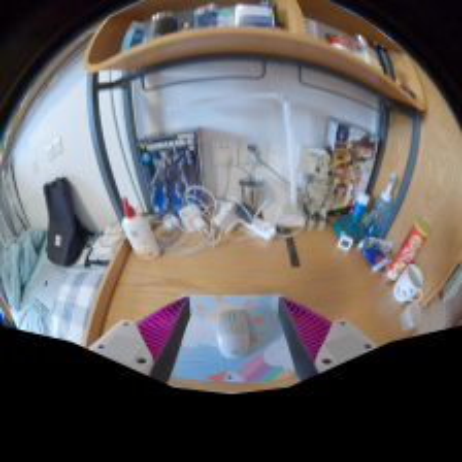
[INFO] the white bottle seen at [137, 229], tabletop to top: 154 mm
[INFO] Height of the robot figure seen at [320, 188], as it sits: 228 mm
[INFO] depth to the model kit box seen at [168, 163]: 494 mm
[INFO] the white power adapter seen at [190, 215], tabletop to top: 65 mm
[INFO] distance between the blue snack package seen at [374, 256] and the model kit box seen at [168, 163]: 708 mm
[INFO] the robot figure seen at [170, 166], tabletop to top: 243 mm
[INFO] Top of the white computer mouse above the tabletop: 37 mm
